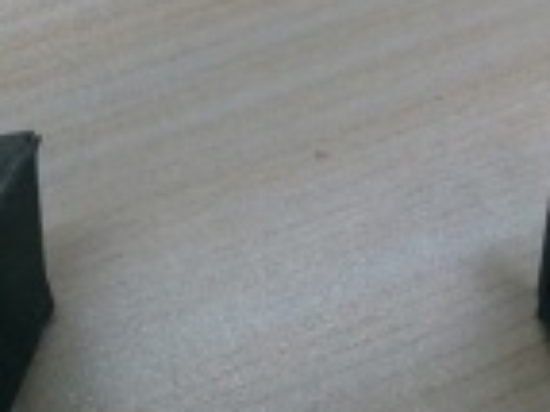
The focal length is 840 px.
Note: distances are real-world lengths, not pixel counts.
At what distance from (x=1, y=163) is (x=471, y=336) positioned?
6.0 cm

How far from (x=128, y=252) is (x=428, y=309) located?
0.039 m

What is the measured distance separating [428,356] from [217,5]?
0.060 meters

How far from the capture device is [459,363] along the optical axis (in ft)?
0.341

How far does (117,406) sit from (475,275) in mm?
47

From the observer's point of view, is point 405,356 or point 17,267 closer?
point 17,267

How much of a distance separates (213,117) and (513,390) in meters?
0.053

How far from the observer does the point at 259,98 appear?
4.72 inches

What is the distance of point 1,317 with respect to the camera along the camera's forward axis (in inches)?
2.98

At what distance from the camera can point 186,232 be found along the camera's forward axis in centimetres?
11.0

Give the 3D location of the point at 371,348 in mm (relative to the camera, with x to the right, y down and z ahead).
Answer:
(11, 17, 104)

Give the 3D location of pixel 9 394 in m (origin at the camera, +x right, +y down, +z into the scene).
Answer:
(-0.025, 0.018, 0.079)

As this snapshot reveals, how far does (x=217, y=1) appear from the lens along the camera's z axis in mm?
127

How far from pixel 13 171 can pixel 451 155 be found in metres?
0.062

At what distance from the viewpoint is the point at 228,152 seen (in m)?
0.116

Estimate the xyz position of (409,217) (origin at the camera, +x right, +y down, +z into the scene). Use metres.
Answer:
(0.018, 0.001, 0.112)

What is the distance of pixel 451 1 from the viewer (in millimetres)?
130

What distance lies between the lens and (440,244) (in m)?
0.111

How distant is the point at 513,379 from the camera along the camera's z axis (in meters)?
0.103

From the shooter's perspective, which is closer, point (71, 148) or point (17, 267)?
point (17, 267)
